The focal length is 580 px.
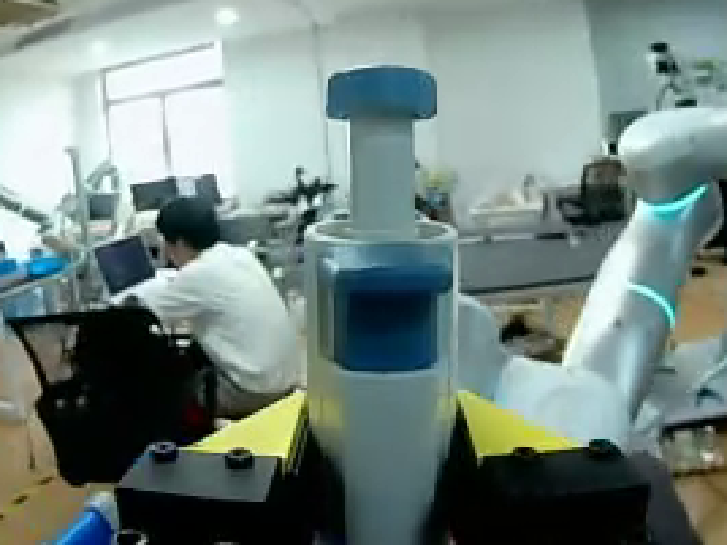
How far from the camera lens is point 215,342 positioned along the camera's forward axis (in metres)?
2.073

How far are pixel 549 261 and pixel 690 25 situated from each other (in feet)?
13.995

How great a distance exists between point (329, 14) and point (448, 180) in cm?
192.3

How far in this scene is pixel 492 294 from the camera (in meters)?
1.905

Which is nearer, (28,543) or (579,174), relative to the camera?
(28,543)

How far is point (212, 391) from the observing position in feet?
5.987

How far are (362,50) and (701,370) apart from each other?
167.18 inches

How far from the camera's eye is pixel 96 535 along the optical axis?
0.377 m

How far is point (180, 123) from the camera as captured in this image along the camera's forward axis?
572.7cm

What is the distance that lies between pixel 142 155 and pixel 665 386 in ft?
17.947

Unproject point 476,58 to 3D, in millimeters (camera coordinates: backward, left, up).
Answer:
(-5071, -1064, 1994)

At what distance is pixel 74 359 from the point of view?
147.6cm

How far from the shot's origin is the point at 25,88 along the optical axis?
198.11 inches

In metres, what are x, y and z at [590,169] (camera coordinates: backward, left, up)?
(-4.699, -1.978, 0.857)

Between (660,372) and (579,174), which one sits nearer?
(660,372)

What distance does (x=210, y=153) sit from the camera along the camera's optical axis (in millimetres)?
5739

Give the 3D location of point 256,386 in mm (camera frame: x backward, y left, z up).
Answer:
(-2046, 385, -420)

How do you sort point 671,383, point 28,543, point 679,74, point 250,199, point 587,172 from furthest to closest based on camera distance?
point 250,199
point 587,172
point 671,383
point 679,74
point 28,543

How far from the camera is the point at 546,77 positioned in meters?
5.021

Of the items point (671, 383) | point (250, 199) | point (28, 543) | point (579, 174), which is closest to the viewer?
point (28, 543)

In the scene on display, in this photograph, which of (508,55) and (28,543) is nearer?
(28,543)

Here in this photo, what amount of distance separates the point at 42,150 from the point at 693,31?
6.831 metres

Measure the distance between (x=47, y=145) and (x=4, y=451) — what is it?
4.048 meters
